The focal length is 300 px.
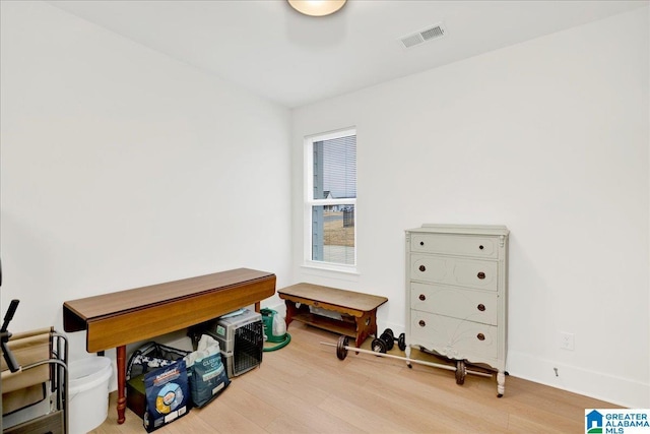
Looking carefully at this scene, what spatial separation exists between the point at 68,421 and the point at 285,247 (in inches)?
97.3

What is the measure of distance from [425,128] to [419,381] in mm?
2209

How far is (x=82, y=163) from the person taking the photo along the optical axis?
2115mm

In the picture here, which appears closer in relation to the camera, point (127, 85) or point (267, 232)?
point (127, 85)

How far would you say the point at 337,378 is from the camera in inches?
93.9

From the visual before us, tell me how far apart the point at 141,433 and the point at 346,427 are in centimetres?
125

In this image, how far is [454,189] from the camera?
2703 millimetres

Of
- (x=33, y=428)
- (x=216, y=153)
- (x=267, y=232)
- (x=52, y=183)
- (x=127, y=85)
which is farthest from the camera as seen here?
(x=267, y=232)

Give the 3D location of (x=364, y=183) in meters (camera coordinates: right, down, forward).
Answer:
(0.43, -0.37, 3.26)

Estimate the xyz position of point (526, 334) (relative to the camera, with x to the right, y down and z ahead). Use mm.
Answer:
(1620, 947, 2389)

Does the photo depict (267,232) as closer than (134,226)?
No

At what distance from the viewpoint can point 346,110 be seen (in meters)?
3.35

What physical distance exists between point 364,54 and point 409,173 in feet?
3.80

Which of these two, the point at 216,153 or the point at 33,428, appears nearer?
the point at 33,428

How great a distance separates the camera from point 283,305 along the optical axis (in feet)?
12.1

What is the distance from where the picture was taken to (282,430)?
1.82 m

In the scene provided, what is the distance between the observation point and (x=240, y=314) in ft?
8.55

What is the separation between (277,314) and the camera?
10.2 ft

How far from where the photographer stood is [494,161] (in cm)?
252

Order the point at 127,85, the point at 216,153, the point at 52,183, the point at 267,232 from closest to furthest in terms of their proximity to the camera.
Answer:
the point at 52,183 → the point at 127,85 → the point at 216,153 → the point at 267,232

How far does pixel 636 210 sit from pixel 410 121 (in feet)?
5.91

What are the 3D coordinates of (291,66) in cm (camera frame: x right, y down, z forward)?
(-30, -139, 274)

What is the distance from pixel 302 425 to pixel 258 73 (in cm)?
293
